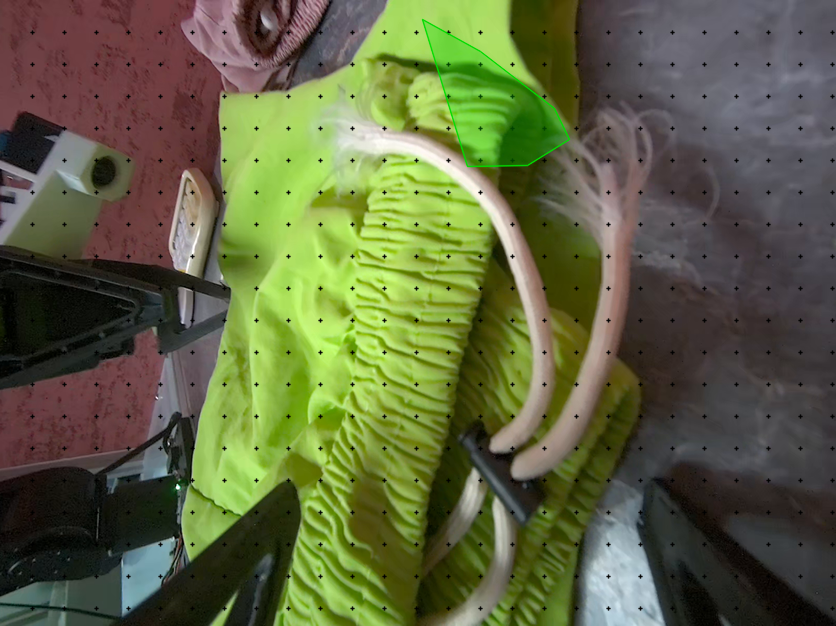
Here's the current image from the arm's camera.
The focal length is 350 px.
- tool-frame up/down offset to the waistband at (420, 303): up 4 cm
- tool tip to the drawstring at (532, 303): 5 cm
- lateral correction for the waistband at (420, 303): left
